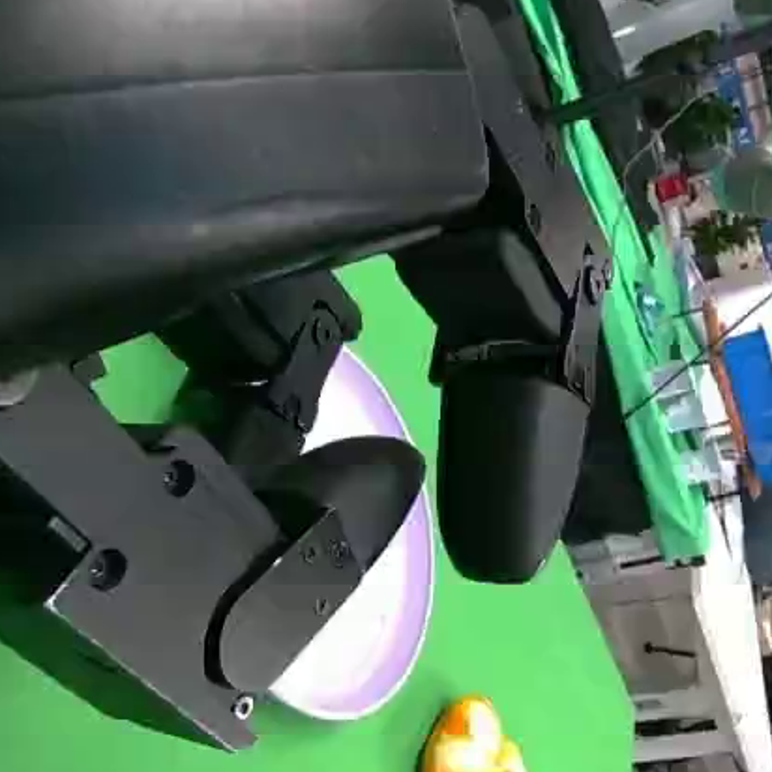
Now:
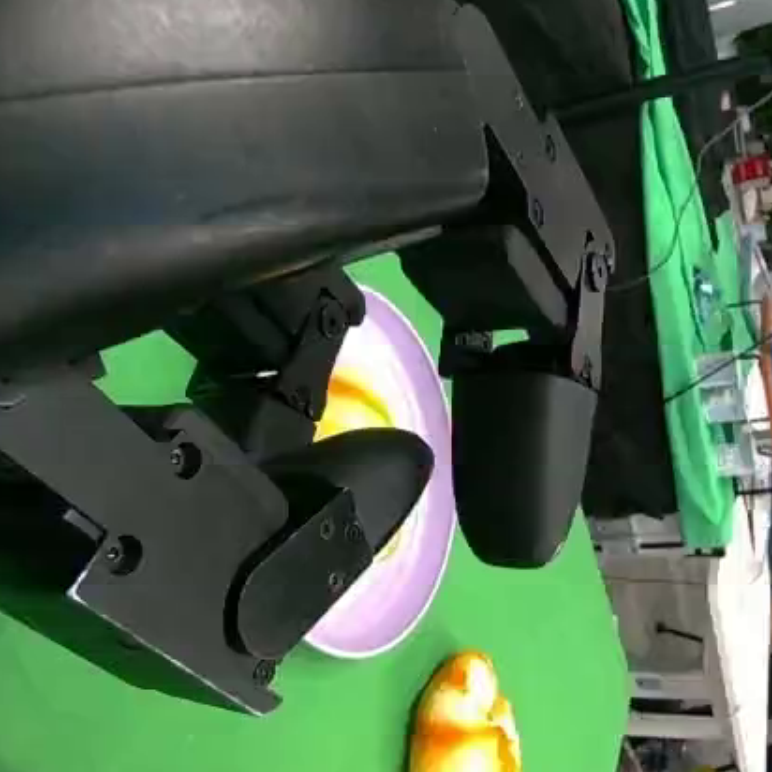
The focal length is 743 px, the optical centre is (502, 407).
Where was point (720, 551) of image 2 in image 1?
[699, 560]
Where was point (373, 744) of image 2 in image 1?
out of view
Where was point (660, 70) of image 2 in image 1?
[575, 94]
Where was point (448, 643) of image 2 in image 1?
[446, 690]
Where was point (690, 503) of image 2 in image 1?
[663, 514]
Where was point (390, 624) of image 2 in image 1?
[383, 678]
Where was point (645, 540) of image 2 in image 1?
[624, 559]
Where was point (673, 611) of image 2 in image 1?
[659, 629]
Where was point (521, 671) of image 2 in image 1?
[523, 709]
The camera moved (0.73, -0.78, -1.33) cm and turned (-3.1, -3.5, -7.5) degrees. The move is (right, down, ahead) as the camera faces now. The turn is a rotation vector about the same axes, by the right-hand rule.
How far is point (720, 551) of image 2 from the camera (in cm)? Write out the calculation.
In image 1: (699, 560)
Lens distortion: small
Corrected for the turn = (699, 560) rotated by (3.1, 3.5, 7.5) degrees = (727, 548)
Parallax in x = 727 − 720 = 7 px, too small to triangulate
Depth ≈ 119.6 cm
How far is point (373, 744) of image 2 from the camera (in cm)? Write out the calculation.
In image 1: out of view, so can't triangulate
Depth ≈ 40.4 cm
